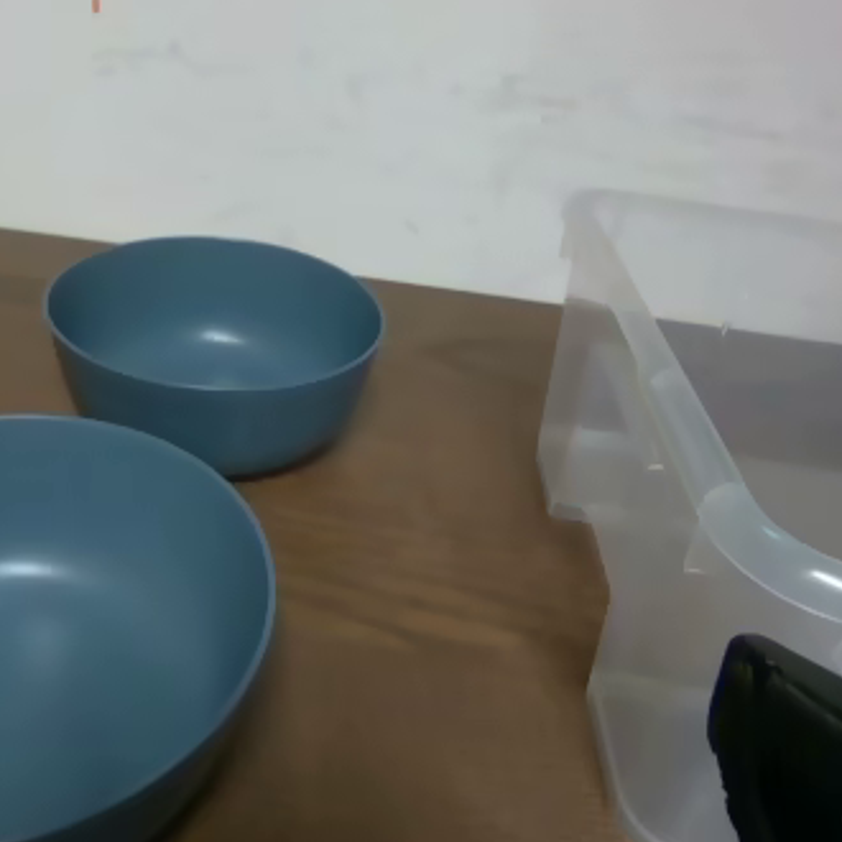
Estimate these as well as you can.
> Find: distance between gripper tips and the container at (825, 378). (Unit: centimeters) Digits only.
42.2
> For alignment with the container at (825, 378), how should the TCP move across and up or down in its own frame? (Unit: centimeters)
right by 26.7, down by 10.6
